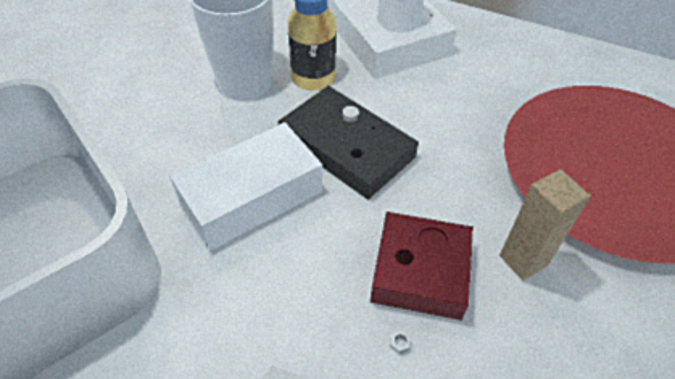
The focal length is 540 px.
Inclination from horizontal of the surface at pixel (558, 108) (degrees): 21°
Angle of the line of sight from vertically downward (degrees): 38°
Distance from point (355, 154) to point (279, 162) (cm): 7.0 cm
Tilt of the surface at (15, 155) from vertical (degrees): 0°
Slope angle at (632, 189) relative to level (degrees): 0°
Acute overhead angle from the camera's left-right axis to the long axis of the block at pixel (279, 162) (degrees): 35°
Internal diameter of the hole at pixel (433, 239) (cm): 2.2 cm
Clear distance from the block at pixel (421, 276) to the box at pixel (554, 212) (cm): 2.4 cm
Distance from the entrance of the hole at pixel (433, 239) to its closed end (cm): 0.3 cm
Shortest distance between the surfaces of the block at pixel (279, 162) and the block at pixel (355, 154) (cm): 0.6 cm
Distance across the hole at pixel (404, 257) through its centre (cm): 1.4 cm
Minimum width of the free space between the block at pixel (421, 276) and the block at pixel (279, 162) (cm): 6.2 cm
